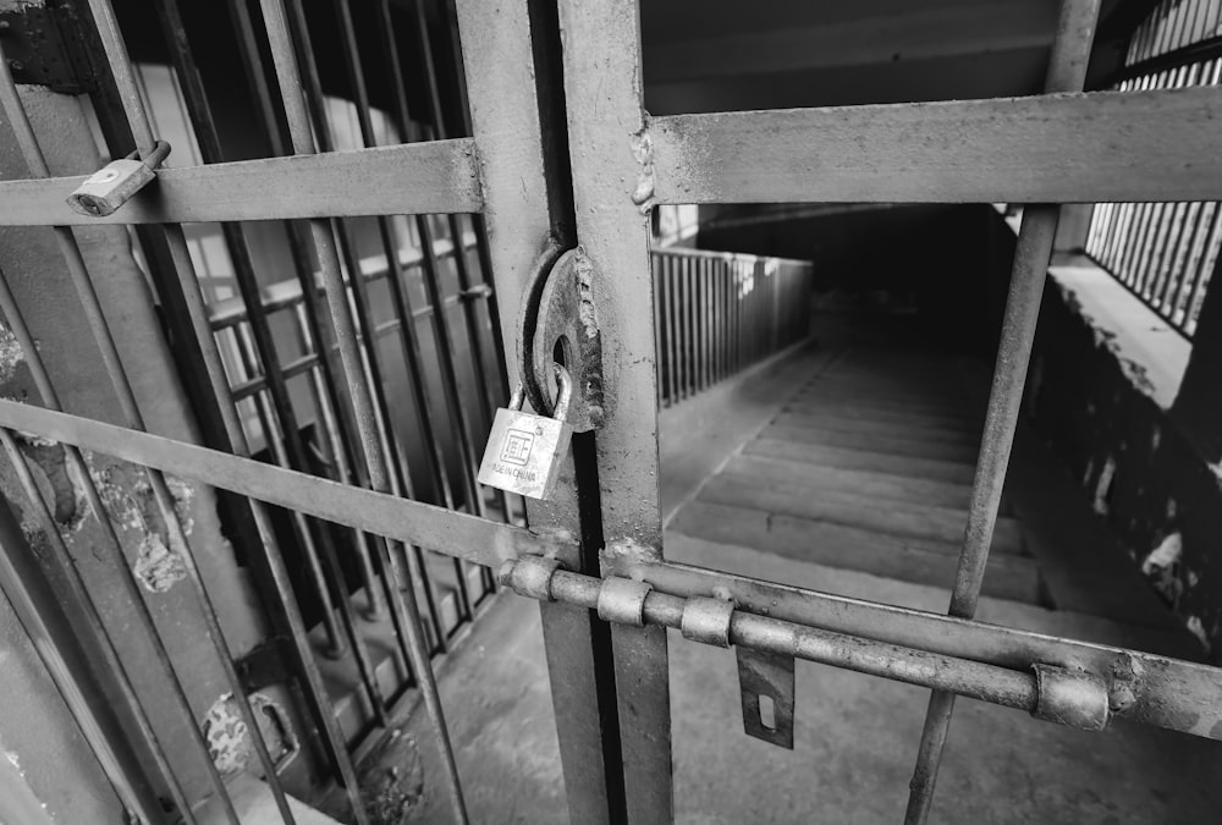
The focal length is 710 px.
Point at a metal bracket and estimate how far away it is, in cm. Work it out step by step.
Position in the image: (565, 330)
Edge pixels: (555, 242), (574, 430)
Span in pixels = √((574 - 555)² + (430 - 242)²) = 189 px
True span ≈ 11.4 cm
Depth = focal length × true span / span in pixels = 710 × 11.4 / 189 = 42.8 cm
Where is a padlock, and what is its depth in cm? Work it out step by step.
Position in the image: (528, 445)
Edge pixels: (505, 490), (567, 370)
Span in pixels = √((567 - 505)² + (490 - 370)²) = 135 px
True span ≈ 7.7 cm
Depth = focal length × true span / span in pixels = 710 × 7.7 / 135 = 40.5 cm
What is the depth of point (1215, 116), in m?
0.295
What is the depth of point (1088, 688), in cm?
36.0
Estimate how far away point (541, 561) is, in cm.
49.0
